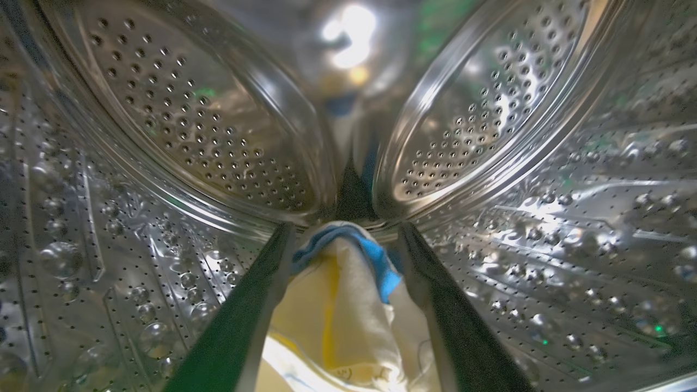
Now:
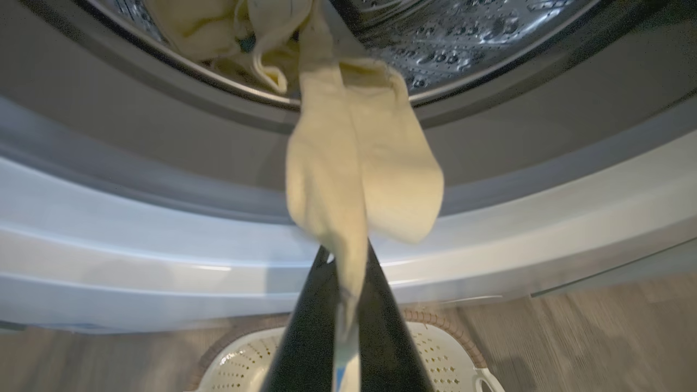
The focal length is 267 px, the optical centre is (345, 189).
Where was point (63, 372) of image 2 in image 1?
out of view
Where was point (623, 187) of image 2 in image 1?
out of view
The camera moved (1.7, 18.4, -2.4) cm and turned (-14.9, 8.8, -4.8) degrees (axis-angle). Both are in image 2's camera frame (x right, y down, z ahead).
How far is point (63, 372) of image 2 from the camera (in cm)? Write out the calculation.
Match in image 1: out of view, so can't triangulate
Depth by eye ≈ 32.2 cm
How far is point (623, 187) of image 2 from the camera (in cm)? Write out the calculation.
Match in image 1: out of view, so can't triangulate
Depth by eye ≈ 14.8 cm
